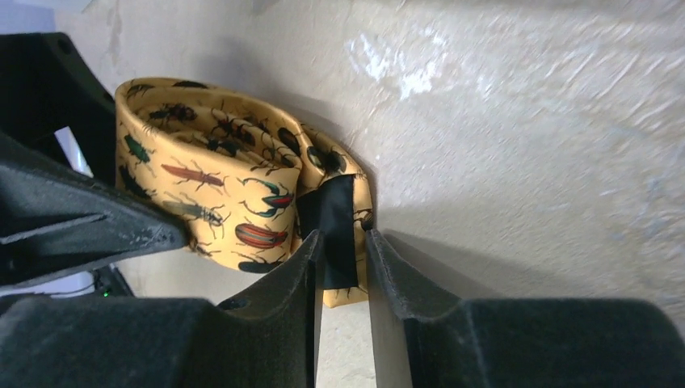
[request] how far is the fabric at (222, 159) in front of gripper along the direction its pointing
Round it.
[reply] About 2 centimeters.
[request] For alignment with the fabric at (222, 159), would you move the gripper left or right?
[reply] Left.
